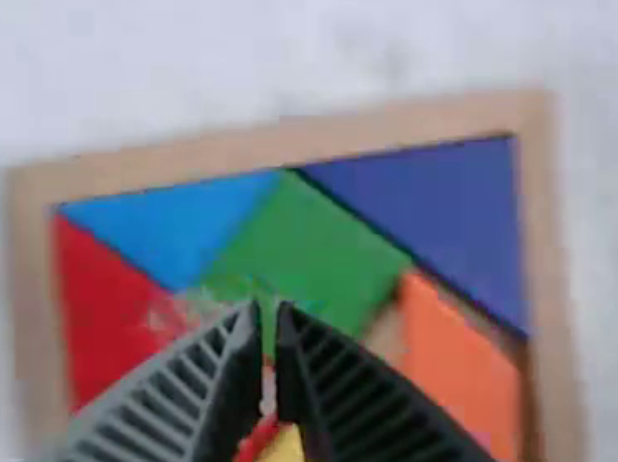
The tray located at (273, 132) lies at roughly 161 mm from the camera.
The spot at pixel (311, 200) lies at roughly 162 mm from the camera.
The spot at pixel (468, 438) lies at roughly 94 mm from the camera.
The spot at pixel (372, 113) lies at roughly 162 mm from the camera.
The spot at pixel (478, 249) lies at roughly 168 mm from the camera.
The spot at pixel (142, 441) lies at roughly 93 mm from the camera.
